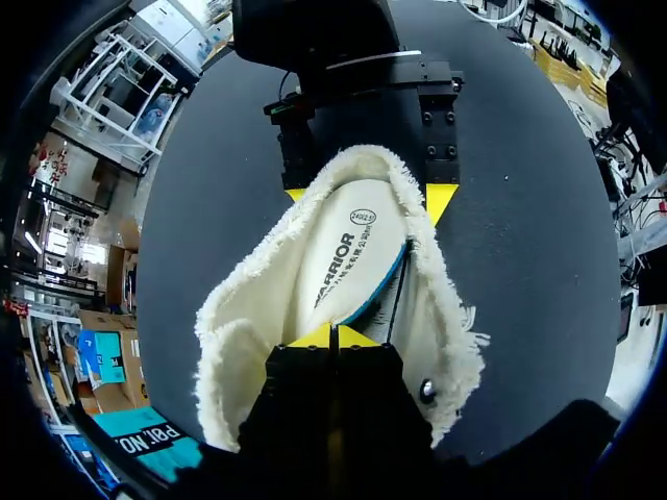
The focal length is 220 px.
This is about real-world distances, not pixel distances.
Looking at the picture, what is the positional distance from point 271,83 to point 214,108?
0.124 m

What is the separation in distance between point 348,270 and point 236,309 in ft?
0.193

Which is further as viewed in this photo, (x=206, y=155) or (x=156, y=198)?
(x=156, y=198)

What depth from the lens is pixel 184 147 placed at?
28.7 cm

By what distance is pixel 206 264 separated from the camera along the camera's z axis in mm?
207

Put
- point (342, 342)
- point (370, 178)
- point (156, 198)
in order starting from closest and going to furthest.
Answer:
point (342, 342), point (370, 178), point (156, 198)

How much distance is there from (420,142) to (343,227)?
10.7cm

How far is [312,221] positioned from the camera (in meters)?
0.126

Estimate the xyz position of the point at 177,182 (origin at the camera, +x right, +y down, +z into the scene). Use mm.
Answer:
(-243, -96, 267)

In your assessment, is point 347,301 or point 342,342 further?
point 347,301

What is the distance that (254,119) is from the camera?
0.762 ft

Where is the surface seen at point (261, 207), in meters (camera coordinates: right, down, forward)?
(-0.069, -0.034, 0.196)

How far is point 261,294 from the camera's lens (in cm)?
9.9

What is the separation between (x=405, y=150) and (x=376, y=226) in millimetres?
86

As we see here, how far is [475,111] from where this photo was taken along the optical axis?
0.149m

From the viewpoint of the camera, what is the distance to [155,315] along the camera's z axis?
231 mm

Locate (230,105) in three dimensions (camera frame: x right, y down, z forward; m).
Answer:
(-0.163, -0.217, 0.266)

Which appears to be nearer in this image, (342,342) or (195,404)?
(342,342)

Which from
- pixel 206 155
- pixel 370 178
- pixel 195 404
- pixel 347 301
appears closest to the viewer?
pixel 347 301

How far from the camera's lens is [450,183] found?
108 millimetres

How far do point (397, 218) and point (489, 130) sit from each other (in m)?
0.137

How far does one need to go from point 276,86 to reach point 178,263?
0.874ft

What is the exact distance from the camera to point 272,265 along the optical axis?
103 millimetres
